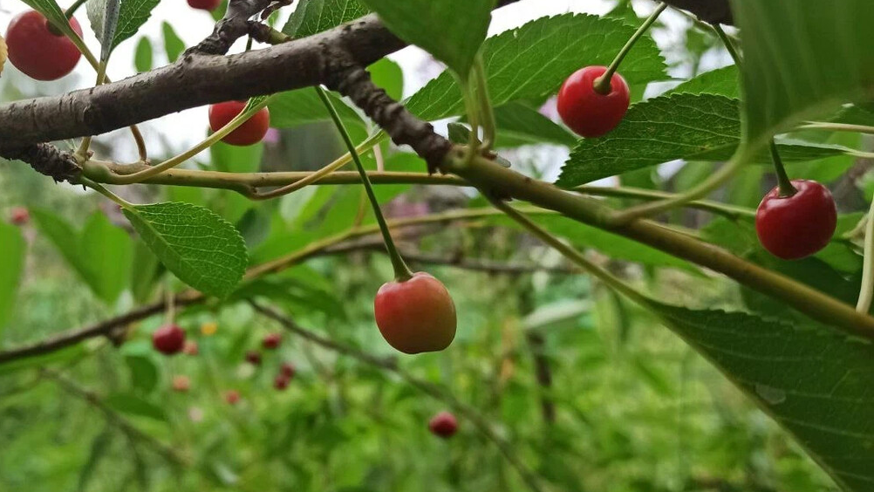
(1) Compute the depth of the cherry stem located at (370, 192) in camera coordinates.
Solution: 0.243 meters
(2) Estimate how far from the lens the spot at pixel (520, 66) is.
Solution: 0.283 meters
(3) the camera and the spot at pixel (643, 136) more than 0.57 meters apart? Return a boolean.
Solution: false
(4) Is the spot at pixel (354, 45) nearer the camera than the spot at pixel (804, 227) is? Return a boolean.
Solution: true
